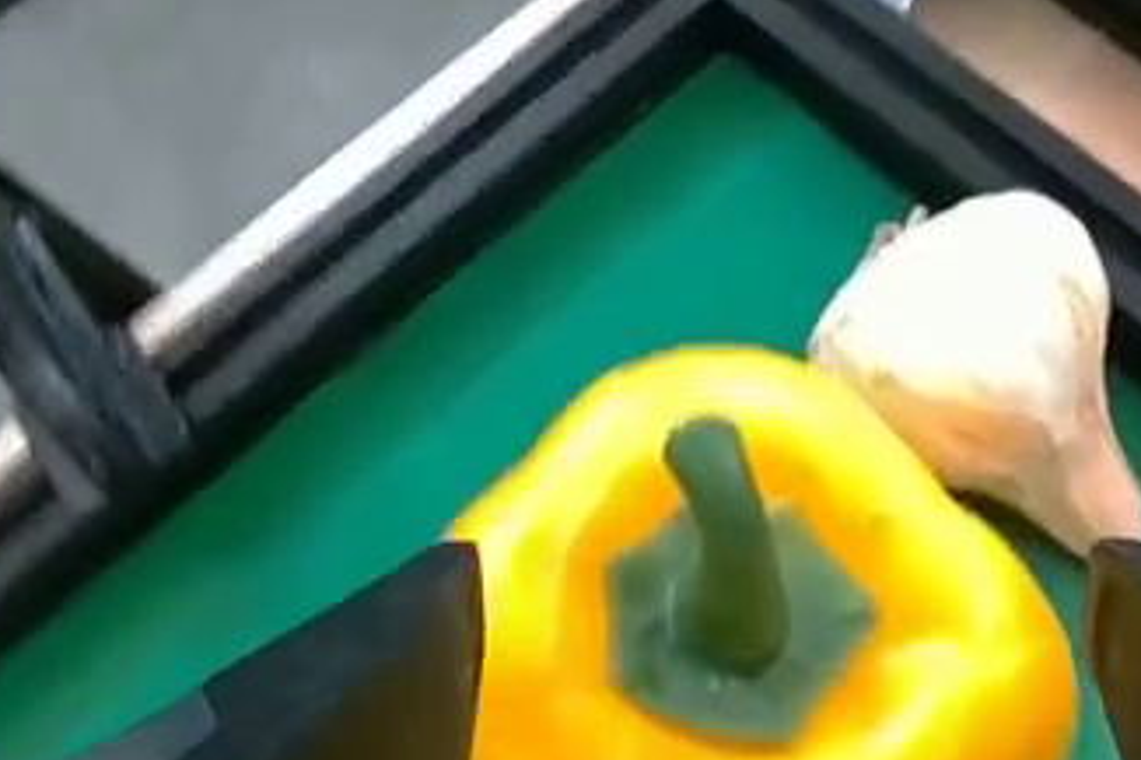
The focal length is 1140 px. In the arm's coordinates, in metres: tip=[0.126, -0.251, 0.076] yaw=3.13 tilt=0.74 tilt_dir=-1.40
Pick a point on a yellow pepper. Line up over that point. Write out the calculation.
Yellow pepper: at (771, 681)
Spot straight below the gripper: (822, 614)
Offset right in the image ≈ -0.006 m
Offset up in the image ≈ -0.007 m
Image right, in the arm's axes = (cos(yaw), sin(yaw)) = (cos(3.13), sin(3.13)) = (-1.000, 0.012)
Image up, in the arm's axes = (-sin(yaw), cos(yaw)) = (-0.012, -1.000)
Move = offset right × image right + offset up × image up = -0.006 × (-1.000, 0.012) + (-0.007) × (-0.012, -1.000) = (0.006, 0.007) m
New position = tip + move = (0.126, -0.251) + (0.006, 0.007) = (0.132, -0.244) m
Distance to move = √(0.006² + 0.007²) = 0.009 m
Lined up already (within 0.02 m)? 0.009 < 0.02, so yes
